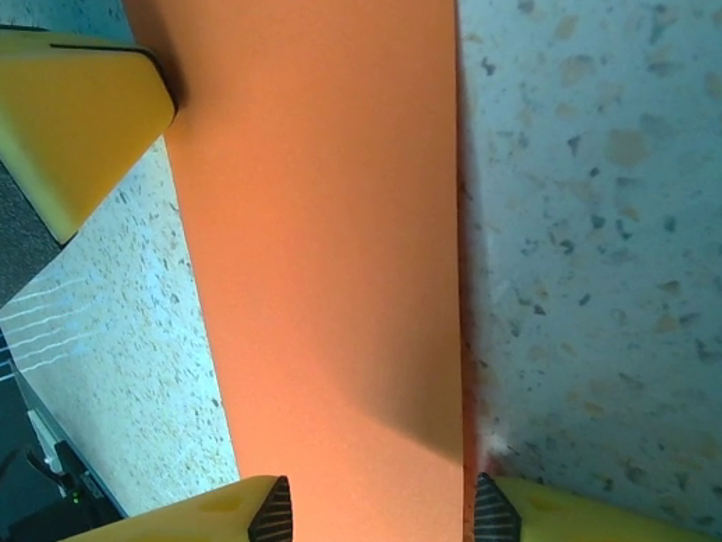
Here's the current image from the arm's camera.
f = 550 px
I'd like the distance from the camera to the paper @ (333, 238).
Answer: 10.3 centimeters
Where along the depth axis is pixel (421, 424), counting from the camera?
Answer: 10.1 centimeters
Is distance camera to pixel (233, 186) smaller than 20 centimeters?
Answer: yes
